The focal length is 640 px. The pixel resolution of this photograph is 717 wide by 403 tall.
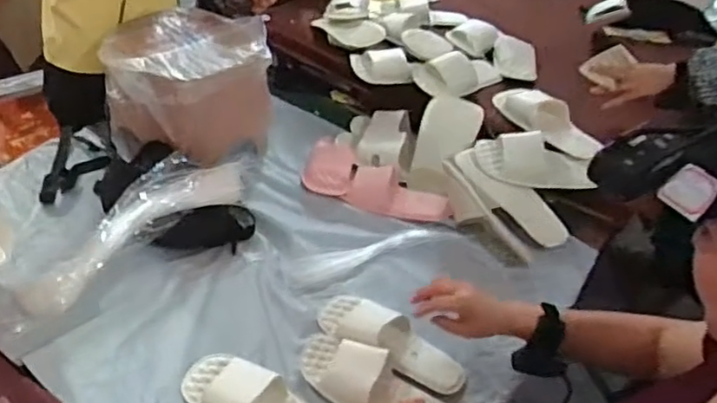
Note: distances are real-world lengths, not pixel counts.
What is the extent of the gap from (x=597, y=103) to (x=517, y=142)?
19.4cm

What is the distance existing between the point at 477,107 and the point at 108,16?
717 mm

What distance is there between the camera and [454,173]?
1155 mm

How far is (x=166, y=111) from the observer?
1.051 m

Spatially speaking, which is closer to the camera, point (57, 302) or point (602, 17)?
point (57, 302)

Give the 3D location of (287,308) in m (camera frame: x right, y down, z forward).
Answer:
(-0.114, 0.168, 0.977)

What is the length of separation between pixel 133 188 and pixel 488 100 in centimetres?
69.4

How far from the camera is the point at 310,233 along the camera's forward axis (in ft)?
3.584

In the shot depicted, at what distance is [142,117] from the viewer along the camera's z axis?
106.1 cm

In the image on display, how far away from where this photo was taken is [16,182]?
1050 mm

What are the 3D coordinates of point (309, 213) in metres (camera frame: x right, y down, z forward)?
(-0.093, 0.023, 1.140)

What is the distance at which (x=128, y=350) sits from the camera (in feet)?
2.878

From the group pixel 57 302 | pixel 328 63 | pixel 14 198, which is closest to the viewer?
pixel 57 302

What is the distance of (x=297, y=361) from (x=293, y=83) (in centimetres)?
74.6

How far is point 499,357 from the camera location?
0.948m

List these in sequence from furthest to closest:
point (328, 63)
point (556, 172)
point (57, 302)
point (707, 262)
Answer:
point (328, 63), point (556, 172), point (57, 302), point (707, 262)

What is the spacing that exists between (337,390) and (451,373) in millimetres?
162

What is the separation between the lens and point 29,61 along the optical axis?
1.557m

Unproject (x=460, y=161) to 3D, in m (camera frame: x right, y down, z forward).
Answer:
(0.173, -0.070, 1.195)

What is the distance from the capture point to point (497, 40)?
4.701 ft

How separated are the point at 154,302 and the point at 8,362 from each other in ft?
0.751

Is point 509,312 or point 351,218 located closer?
point 509,312
